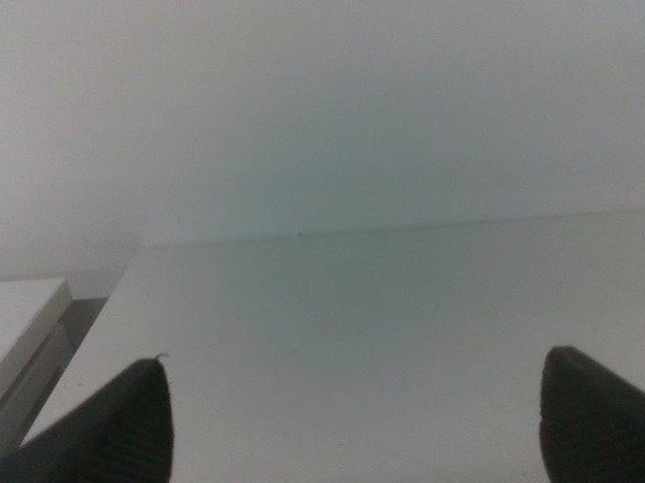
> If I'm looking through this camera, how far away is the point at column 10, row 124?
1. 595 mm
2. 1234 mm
1.
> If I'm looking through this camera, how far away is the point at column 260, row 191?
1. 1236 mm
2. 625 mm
2.
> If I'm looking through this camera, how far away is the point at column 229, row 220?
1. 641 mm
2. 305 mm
1.
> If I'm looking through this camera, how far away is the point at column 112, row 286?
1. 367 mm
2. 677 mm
2.
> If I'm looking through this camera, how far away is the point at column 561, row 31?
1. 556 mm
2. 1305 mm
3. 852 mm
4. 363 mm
1.
